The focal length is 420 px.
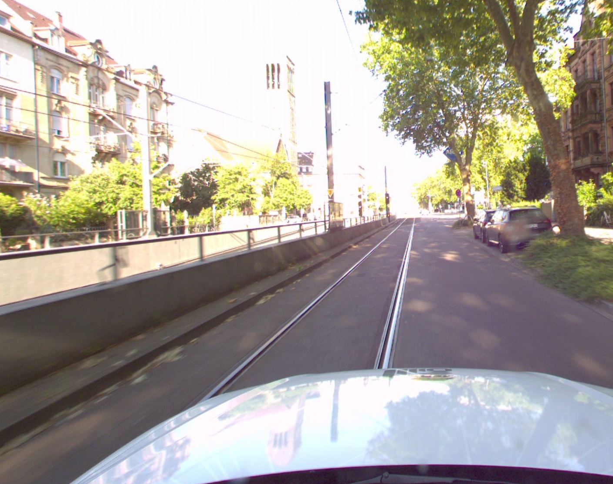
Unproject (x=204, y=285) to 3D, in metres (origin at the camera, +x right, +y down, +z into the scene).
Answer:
(-1.50, 0.65, 7.38)

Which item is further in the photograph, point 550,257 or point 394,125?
point 394,125

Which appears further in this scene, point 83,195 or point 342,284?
point 83,195

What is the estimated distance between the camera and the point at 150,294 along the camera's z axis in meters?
6.13

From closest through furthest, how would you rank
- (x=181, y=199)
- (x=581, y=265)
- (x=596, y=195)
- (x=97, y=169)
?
1. (x=581, y=265)
2. (x=596, y=195)
3. (x=97, y=169)
4. (x=181, y=199)

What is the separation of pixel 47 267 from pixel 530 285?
1428cm

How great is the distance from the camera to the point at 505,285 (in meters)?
7.37

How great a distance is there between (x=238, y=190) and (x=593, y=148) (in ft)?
124

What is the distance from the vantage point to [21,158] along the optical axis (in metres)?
38.8

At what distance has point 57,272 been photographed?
15739mm

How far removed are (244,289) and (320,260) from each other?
181 inches

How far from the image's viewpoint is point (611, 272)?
586 cm

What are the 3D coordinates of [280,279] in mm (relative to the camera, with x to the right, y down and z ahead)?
(-436, 761, 9358)

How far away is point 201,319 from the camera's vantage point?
6246 millimetres

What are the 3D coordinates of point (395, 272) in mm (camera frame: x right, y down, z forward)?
(2193, 743, 10114)

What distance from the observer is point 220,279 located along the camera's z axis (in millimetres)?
7969

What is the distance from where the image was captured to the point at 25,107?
39.1 metres

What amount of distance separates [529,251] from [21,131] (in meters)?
40.0

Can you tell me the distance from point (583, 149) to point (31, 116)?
45738 mm

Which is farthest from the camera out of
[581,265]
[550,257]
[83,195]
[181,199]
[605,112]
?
[181,199]

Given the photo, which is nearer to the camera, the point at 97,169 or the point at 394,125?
the point at 394,125

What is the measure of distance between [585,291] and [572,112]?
3623cm

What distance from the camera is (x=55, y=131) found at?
4254cm
